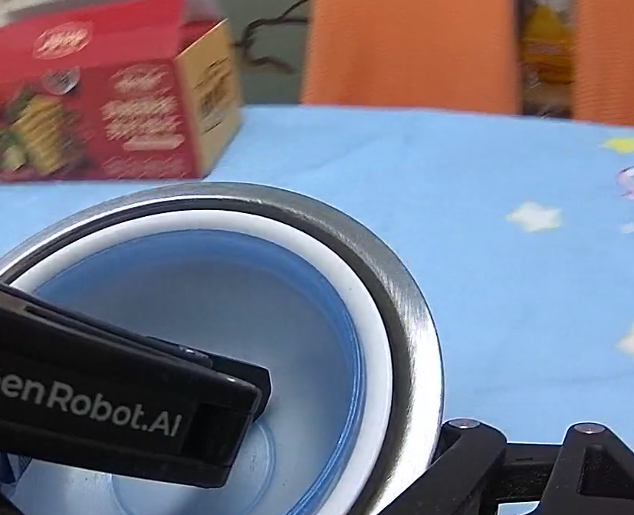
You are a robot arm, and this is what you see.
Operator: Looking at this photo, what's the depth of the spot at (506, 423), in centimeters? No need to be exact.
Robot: Depth: 25 centimeters.
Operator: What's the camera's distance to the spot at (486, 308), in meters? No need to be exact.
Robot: Around 0.31 meters.
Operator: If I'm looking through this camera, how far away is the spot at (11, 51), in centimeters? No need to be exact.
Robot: Somewhere near 44 centimeters.
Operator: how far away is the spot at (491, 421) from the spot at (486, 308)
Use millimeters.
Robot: Estimated: 79 millimeters.
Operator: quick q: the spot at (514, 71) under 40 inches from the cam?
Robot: Yep
